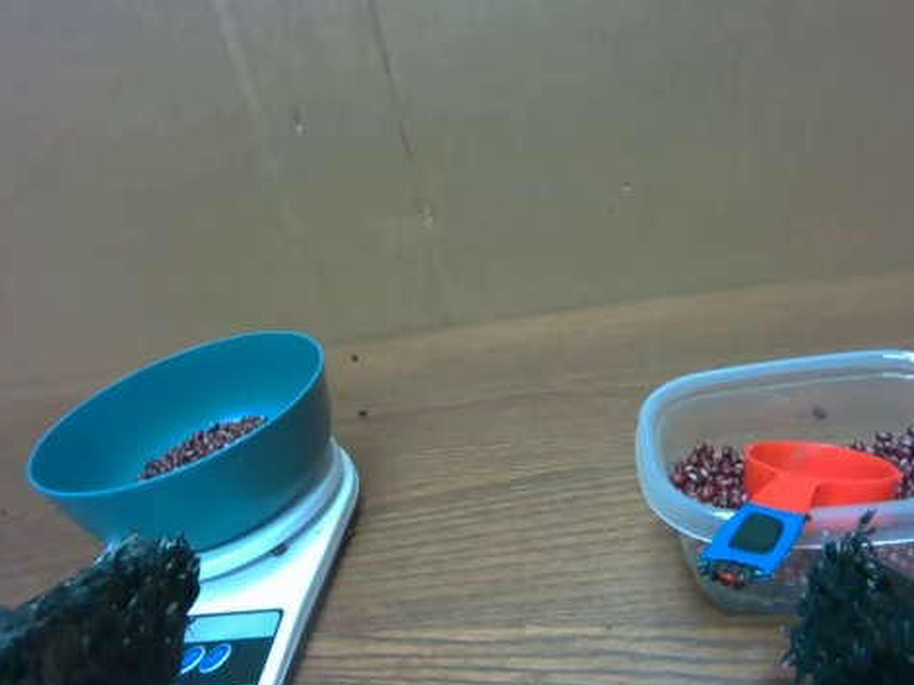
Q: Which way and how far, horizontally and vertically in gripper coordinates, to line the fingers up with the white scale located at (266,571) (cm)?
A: left 13.1, down 18.5
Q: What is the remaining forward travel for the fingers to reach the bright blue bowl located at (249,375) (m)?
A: 0.324
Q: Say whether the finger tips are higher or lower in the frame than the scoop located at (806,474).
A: lower
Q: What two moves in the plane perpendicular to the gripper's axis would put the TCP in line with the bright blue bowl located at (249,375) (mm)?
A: left 185, down 136
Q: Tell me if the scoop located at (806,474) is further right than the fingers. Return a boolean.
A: true
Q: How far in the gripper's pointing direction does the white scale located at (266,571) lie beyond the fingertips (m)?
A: 0.187
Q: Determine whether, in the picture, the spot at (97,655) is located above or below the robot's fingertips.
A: below
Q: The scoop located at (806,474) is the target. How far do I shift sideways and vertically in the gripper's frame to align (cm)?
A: right 13.3, down 9.8
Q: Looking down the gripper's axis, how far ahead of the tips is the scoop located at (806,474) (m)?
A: 0.159
